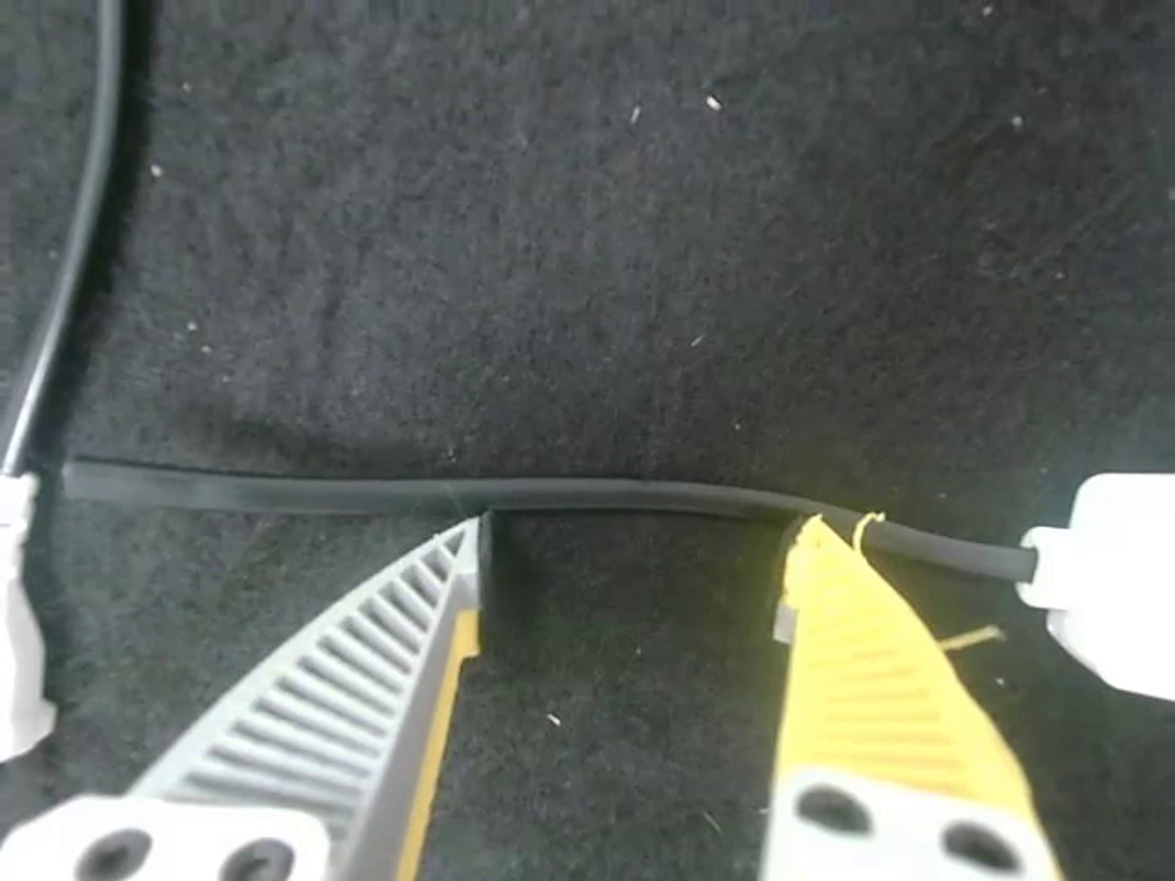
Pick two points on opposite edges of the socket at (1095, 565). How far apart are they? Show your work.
Real size ≈ 2.7 cm
Opposite edges: (1095, 476), (1095, 674)
Apparent size = 674 − 476 = 198 px
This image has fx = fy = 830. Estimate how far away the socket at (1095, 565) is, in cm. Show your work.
Distance = focal length × real size / apparent size = 830 × 2.7 / 198 = 11.3 cm
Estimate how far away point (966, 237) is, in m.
0.117
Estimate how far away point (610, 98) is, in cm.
11.1
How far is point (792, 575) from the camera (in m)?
0.110
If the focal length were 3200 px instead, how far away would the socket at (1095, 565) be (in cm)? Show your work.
Distance = focal length × real size / apparent size = 3200 × 2.7 / 198 = 43.6 cm
